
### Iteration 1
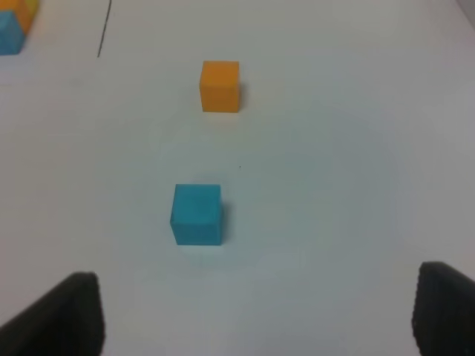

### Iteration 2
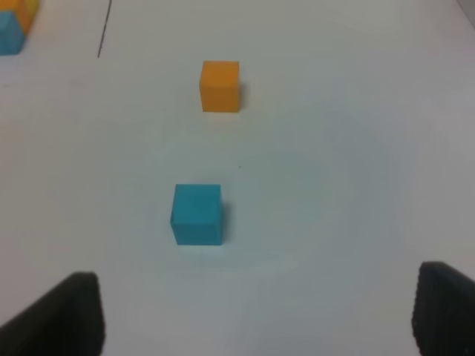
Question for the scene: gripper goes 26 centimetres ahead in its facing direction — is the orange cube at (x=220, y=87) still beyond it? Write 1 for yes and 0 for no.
1
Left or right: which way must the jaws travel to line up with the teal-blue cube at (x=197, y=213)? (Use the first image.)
left
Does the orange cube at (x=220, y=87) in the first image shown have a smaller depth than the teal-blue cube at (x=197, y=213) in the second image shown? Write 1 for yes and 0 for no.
0
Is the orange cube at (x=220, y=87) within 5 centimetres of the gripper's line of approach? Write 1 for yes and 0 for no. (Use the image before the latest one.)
1
